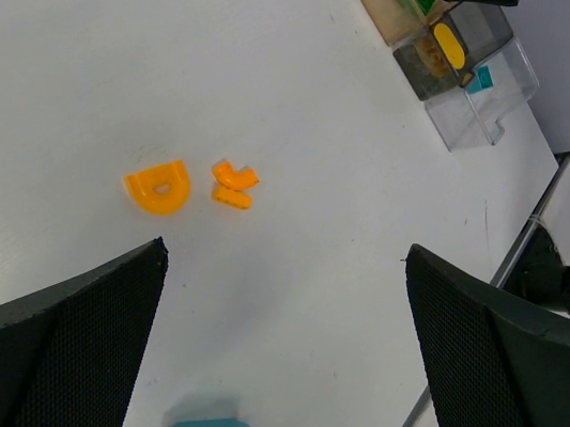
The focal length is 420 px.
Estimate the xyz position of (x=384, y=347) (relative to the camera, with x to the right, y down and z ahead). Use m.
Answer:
(0.108, 0.146, 0.455)

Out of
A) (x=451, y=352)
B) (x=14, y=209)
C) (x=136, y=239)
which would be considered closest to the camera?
(x=451, y=352)

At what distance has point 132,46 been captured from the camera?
0.348 m

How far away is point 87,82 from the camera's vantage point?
32.8 centimetres

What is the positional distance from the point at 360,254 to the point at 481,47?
1.202ft

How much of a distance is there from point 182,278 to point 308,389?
16.5 cm

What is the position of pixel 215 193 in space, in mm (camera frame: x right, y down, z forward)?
(-61, -18, 371)

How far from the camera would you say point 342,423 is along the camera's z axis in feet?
1.370

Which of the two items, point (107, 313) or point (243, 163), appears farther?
point (243, 163)

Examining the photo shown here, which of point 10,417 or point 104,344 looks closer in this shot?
point 10,417

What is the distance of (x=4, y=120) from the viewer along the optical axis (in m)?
0.299

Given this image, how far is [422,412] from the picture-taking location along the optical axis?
470mm

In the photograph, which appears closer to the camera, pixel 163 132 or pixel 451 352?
pixel 451 352

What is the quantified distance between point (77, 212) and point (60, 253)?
0.032 meters

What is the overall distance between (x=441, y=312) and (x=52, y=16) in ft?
1.156

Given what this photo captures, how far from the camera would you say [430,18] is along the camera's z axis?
51.0 cm

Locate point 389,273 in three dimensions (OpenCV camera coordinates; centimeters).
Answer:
(11.8, 6.8, 46.9)

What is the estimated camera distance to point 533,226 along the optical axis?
0.621 meters

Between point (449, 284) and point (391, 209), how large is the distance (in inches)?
15.19

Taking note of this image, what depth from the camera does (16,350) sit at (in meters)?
0.075

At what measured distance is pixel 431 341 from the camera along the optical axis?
0.119 metres

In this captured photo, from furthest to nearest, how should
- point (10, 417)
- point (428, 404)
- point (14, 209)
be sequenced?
point (428, 404) → point (14, 209) → point (10, 417)

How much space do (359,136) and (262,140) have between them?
125 millimetres
